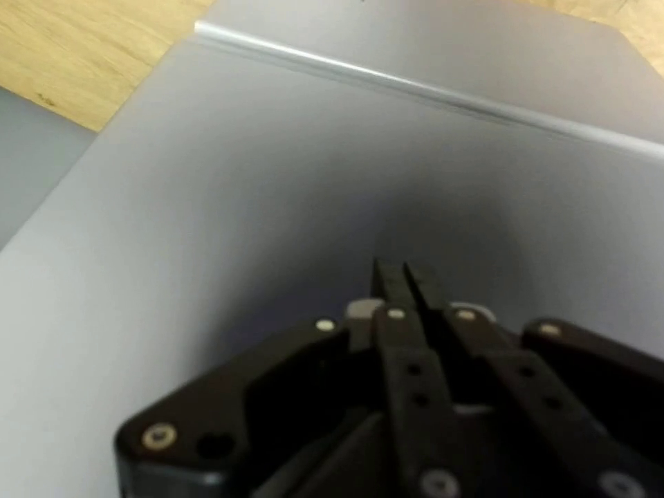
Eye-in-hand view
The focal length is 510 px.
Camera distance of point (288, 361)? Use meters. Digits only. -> 0.113
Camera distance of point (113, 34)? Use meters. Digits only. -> 0.615
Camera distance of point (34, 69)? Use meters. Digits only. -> 0.654
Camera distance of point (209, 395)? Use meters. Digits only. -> 0.101
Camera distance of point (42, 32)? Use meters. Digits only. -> 0.620
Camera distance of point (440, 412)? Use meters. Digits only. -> 0.093
